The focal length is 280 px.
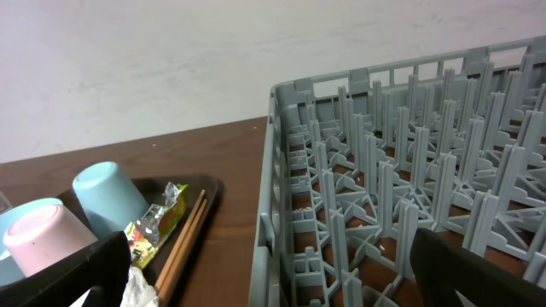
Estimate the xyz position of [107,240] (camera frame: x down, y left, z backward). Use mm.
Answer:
(29, 53, -89)

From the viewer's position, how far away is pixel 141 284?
26.4 centimetres

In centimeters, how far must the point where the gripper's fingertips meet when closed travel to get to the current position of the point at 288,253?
16.8

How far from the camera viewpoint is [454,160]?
9.56 inches

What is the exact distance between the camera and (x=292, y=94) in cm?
48.2

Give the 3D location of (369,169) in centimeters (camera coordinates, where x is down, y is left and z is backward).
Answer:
(1.9, -11.0, -30.6)

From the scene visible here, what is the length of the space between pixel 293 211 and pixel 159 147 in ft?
1.24

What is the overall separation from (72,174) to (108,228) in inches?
11.23

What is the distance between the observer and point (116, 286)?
9.0cm

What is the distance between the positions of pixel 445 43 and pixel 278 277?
0.56m

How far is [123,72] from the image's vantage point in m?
0.57

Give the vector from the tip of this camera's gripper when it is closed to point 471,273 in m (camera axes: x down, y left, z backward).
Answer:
(-0.007, -0.047, 0.031)

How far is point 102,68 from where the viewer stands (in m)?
0.57

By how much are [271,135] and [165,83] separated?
1.243 feet

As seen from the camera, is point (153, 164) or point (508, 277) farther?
point (153, 164)

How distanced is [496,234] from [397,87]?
270mm

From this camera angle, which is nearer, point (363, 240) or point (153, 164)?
point (363, 240)

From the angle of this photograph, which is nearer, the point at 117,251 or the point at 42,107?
the point at 117,251

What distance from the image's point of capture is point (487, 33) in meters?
0.52

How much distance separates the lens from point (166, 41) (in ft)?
1.78

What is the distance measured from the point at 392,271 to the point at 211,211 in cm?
23.1

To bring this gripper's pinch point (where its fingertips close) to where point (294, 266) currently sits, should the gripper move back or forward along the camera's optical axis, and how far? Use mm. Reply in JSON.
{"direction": "forward", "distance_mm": 165}

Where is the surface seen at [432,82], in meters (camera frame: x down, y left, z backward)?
(-0.109, -0.251, -0.427)

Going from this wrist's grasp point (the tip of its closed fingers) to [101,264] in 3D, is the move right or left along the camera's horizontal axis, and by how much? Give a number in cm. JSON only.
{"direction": "left", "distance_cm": 5.1}

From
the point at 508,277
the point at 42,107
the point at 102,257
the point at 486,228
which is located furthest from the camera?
the point at 42,107

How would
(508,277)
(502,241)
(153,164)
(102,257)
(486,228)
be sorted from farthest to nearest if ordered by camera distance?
(153,164) > (502,241) > (486,228) > (102,257) > (508,277)

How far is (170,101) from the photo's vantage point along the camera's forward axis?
0.60 m
